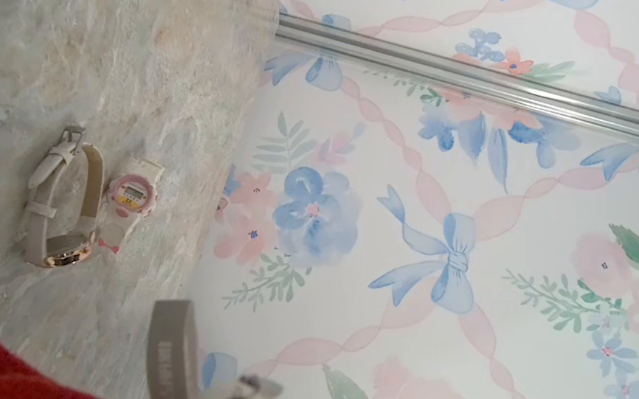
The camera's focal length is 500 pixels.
How far does the small pink watch @ (130,193) lie from the point of view of this shot?
A) 329 millimetres
B) 105 millimetres
C) 186 millimetres
A)
So is the surface at (77,77) further from the camera than 400 millimetres, would you say?
A) Yes
B) No
B)
What depth would a depth sensor at the camera report for the surface at (487,339)?
A) 734 millimetres
B) 1403 millimetres
A)
How far away from the viewer does the surface at (74,78) sit?
A) 999 millimetres
B) 502 millimetres
C) 253 millimetres
D) 1986 millimetres
C)
Roughly how much farther back than the surface at (83,282) is the surface at (174,92)?
A) 245 millimetres
B) 70 millimetres
C) 131 millimetres
B)
Measure the small pink watch @ (130,193) to the surface at (83,282), straight line.
A) 67 millimetres
B) 34 millimetres
A)
Depth of the surface at (108,105) from the viewer?
A) 62 millimetres
B) 29 millimetres
C) 298 millimetres
D) 136 millimetres
C)
